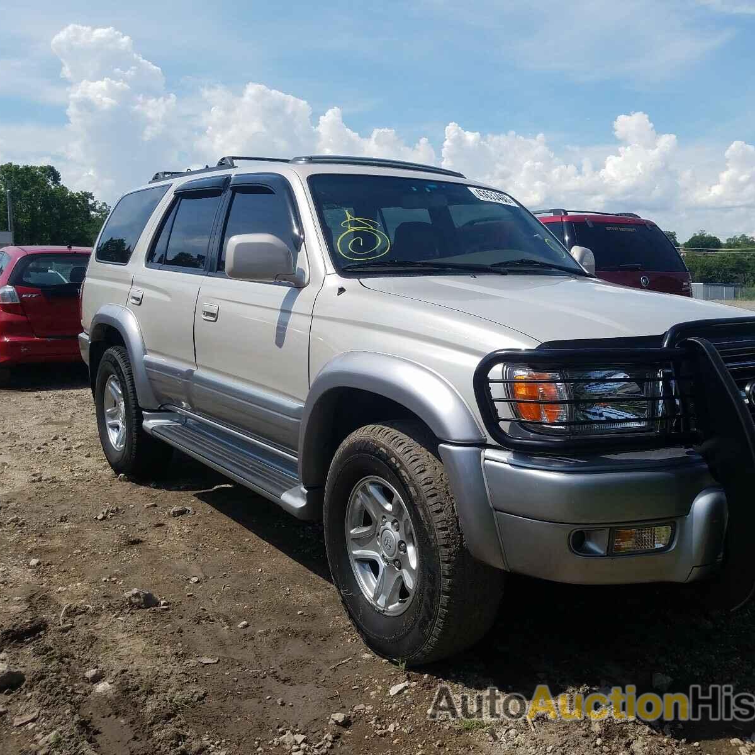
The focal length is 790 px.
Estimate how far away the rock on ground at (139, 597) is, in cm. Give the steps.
Edges: (124, 596), (159, 602)
Physical span ~ 16.0 cm
Span in pixels = sqrt((159 - 124)**2 + (602 - 596)**2) = 36 px
Distance from the camera = focal length * physical span / span in pixels = 790 * 16.0 / 36 = 351.1 cm
